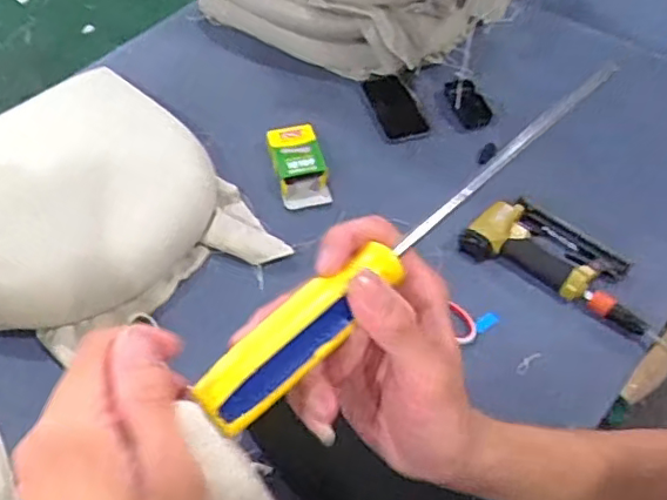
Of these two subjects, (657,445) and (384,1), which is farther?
(384,1)

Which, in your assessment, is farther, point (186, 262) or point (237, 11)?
point (237, 11)

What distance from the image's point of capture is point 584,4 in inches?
47.71

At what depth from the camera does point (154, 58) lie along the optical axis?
125.8 cm

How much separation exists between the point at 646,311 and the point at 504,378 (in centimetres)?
22.5

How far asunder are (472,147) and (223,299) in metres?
0.47

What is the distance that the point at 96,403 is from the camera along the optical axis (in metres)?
0.25

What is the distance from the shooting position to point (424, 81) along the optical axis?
1.17 m

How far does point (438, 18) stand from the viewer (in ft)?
3.68

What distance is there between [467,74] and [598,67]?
27.7 centimetres

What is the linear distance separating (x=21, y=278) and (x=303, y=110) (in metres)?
0.58

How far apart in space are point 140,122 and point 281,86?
0.28 metres

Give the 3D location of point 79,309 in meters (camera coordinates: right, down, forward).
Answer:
(-0.345, 0.081, 0.884)

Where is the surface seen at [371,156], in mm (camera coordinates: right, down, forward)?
(60, -152, 1109)

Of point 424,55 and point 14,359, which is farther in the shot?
point 424,55

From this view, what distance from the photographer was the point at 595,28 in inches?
49.11

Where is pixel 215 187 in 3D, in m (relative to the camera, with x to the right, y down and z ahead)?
(-0.188, -0.100, 1.057)

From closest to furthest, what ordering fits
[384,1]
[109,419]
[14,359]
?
1. [109,419]
2. [14,359]
3. [384,1]

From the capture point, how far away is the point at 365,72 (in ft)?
3.98

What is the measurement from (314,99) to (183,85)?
0.26 metres

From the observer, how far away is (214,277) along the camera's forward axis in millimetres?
958

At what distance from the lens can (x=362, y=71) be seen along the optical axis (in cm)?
121.3

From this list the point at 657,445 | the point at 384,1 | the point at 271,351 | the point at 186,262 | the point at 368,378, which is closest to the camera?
the point at 271,351
